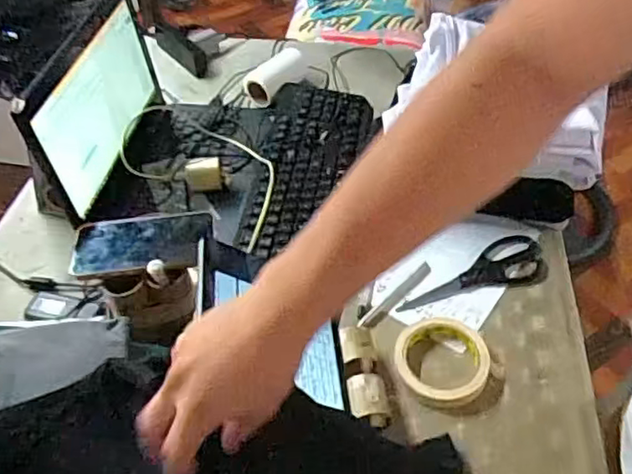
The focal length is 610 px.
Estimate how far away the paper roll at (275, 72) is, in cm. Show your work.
Edge pixels: (247, 96), (303, 55)
True size across the view: about 11.5 cm
Apparent size = sqrt((303 - 247)^2 + (96 - 55)^2) = 69 px
Depth = focal length * true size / apparent size = 610 * 11.5 / 69 = 101.7 cm
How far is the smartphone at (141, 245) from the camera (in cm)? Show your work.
Edge pixels: (73, 254), (212, 236)
True size across the view: about 14.7 cm
Apparent size = sqrt((212 - 73)^2 + (254 - 236)^2) = 140 px
Depth = focal length * true size / apparent size = 610 * 14.7 / 140 = 64.0 cm
